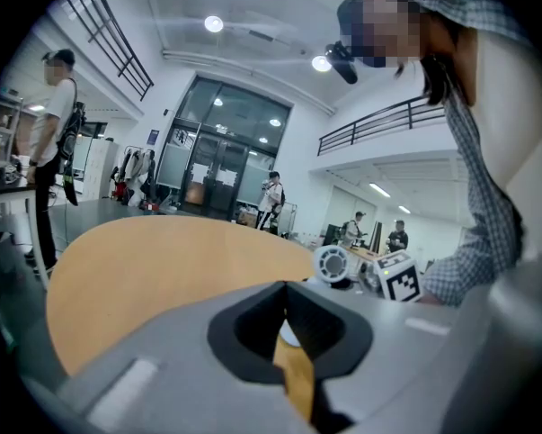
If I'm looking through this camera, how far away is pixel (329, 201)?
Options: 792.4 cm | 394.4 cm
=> 394.4 cm
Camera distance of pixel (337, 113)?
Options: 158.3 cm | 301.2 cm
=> 301.2 cm
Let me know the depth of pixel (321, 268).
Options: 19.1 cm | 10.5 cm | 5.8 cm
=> 19.1 cm
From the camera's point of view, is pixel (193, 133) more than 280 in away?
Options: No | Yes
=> No
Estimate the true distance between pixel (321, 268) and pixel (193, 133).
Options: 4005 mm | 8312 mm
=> 4005 mm
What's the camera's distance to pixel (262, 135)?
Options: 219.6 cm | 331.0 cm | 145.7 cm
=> 331.0 cm
